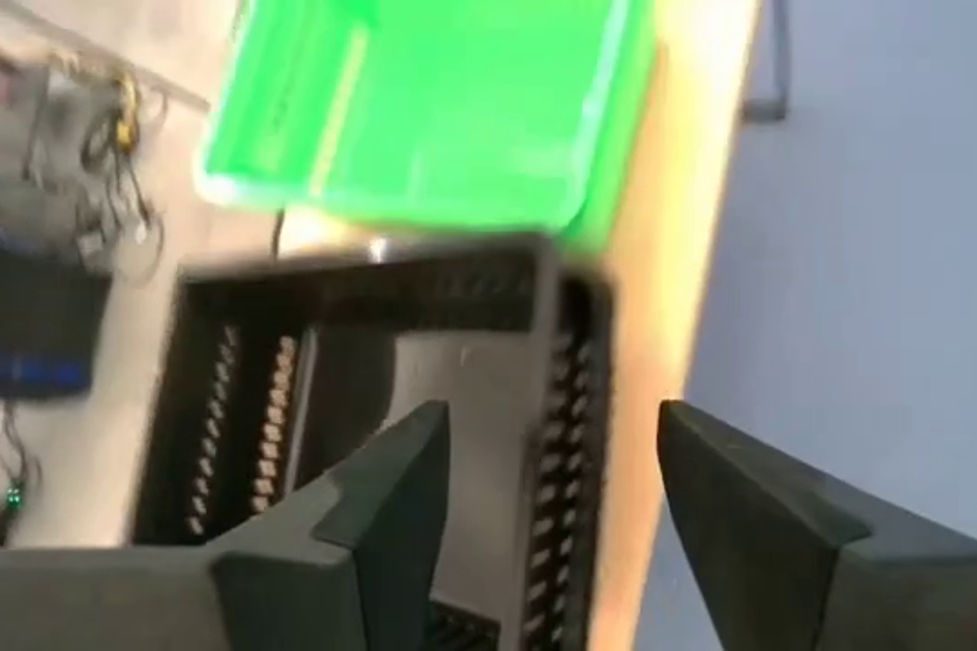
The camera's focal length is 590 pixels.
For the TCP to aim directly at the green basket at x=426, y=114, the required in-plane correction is four centimetres to the left and six centimetres up.
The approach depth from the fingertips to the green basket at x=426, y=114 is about seventeen centimetres.
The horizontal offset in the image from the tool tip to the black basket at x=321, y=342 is eight centimetres to the left.
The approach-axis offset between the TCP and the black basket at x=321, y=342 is thirteen centimetres.
